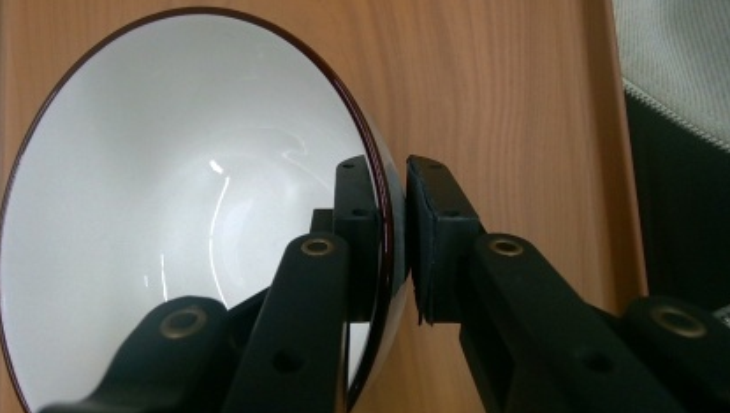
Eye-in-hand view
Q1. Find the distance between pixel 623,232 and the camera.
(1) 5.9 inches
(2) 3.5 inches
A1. 1

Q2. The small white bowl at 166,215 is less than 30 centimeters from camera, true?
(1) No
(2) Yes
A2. 2

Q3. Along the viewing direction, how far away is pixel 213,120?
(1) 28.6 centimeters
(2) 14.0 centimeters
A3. 2

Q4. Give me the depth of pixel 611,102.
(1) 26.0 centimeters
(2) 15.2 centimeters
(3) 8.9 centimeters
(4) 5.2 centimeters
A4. 2

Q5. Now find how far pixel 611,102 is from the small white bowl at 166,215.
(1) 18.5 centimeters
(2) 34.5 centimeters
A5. 1

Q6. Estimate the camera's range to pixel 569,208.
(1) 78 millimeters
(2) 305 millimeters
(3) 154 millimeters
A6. 3

